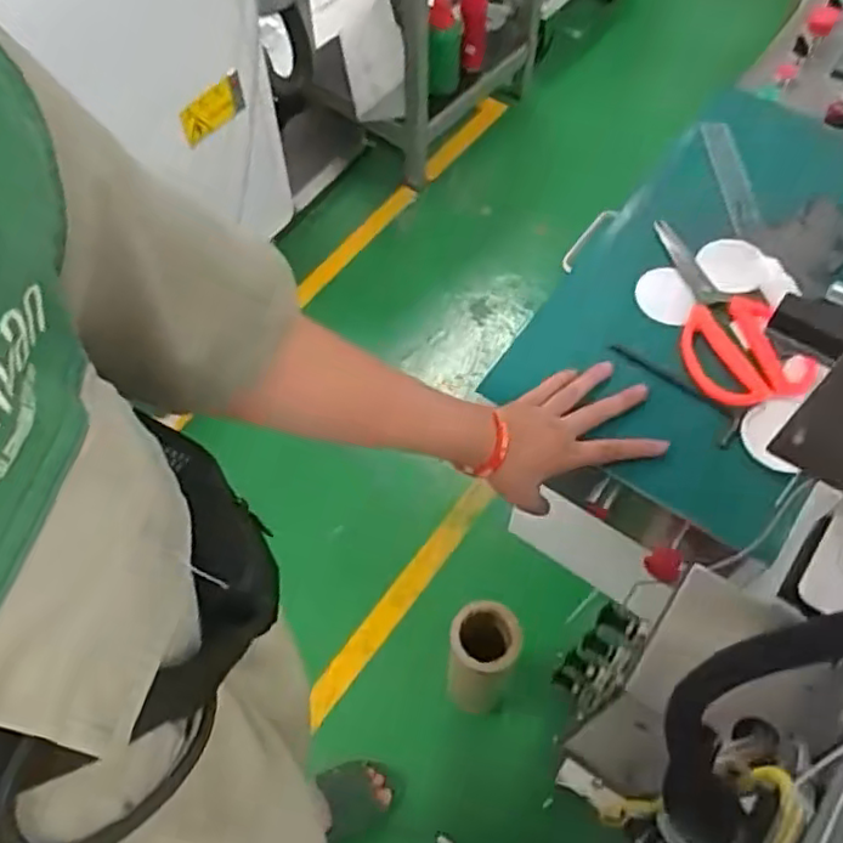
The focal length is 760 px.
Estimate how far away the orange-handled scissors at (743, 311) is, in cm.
70.9
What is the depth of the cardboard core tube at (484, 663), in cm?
122.9
